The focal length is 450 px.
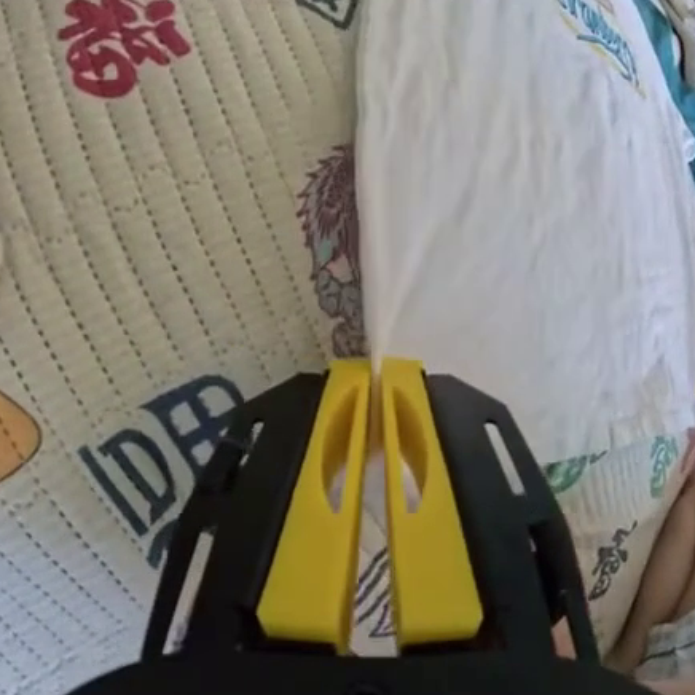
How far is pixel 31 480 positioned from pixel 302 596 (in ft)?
0.43

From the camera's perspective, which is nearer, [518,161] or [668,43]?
[518,161]

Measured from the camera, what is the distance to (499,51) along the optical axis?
0.26 m

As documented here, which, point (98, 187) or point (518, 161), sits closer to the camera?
point (98, 187)

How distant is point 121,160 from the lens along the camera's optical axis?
5.91 inches

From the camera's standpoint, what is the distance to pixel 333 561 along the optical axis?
0.07 meters

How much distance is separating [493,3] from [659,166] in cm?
32.8

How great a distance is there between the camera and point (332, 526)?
0.250 ft

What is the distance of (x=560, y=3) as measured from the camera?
1.060 ft

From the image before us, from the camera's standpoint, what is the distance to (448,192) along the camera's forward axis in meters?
0.23

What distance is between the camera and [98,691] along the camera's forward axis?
0.04m

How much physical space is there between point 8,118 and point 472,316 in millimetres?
238

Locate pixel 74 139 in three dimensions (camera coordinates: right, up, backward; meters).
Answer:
(-0.103, 0.077, -0.140)

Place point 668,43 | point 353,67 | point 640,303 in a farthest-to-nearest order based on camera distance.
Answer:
point 668,43 → point 640,303 → point 353,67

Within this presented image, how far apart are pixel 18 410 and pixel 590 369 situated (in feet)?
1.19

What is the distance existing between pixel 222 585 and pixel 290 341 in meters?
0.13

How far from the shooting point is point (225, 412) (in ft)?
0.58

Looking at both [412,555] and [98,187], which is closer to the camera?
[412,555]

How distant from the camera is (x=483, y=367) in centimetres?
25.1

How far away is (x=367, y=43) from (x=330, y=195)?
85 millimetres

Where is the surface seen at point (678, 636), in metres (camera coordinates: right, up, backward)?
(0.428, -0.385, -0.412)

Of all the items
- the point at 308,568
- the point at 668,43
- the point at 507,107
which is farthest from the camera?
the point at 668,43

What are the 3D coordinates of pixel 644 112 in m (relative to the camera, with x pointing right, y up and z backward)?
(0.358, 0.289, -0.424)
